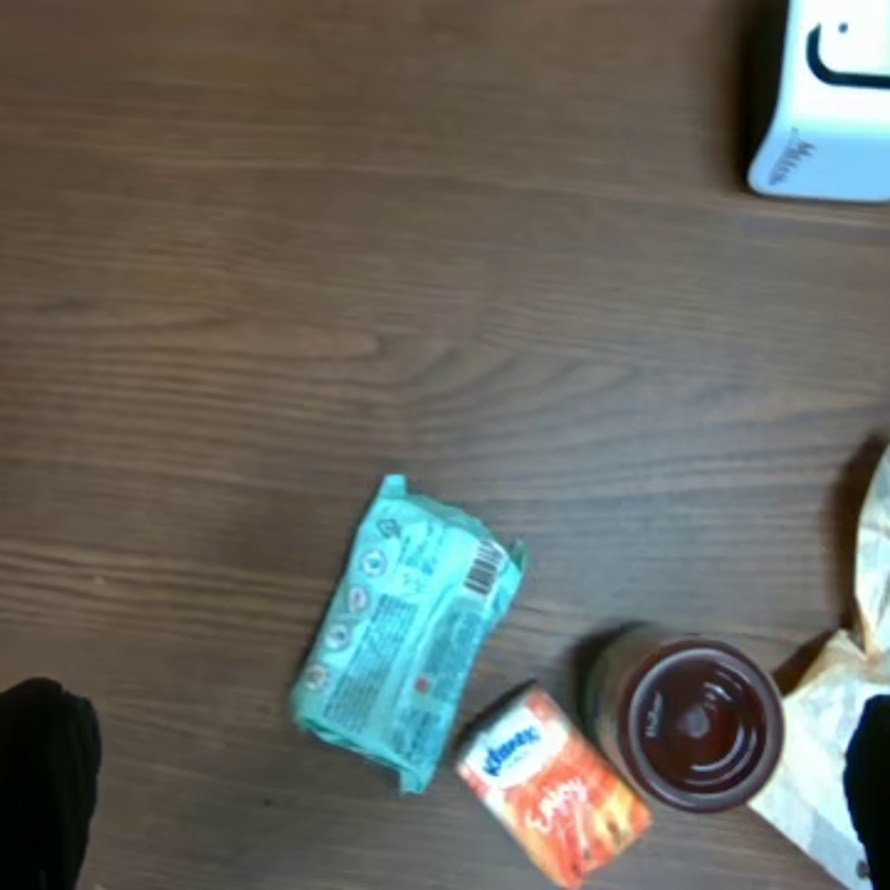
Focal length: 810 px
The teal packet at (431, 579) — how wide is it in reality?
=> 0.067 meters
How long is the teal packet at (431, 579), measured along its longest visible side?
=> 0.114 meters
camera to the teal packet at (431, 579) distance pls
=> 0.367 meters
